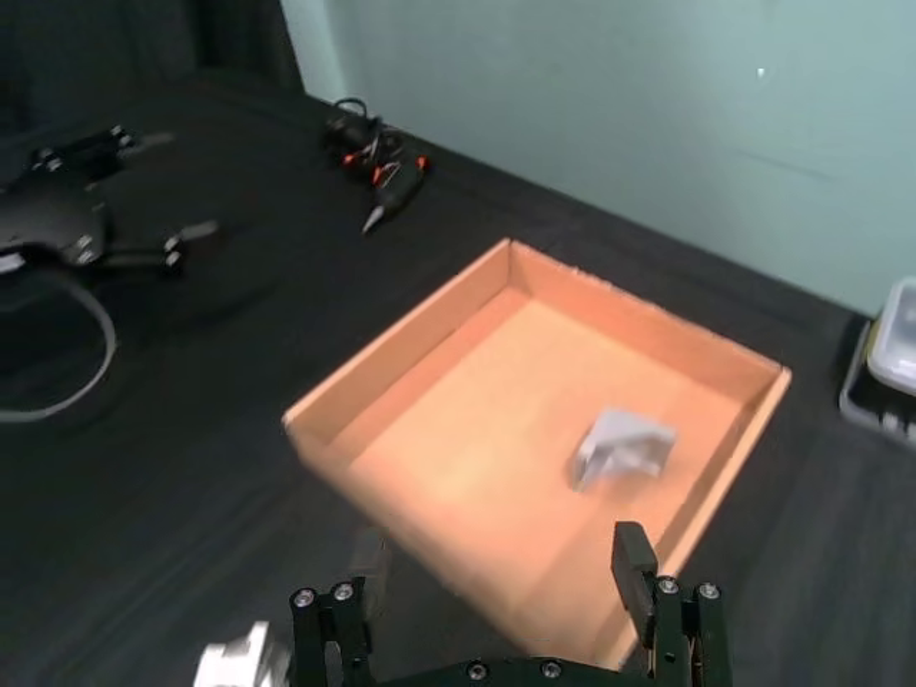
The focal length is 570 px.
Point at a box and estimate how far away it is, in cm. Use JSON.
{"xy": [388, 375], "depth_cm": 35.7}
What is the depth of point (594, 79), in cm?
72.1
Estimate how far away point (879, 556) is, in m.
0.283
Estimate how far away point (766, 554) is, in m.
0.285
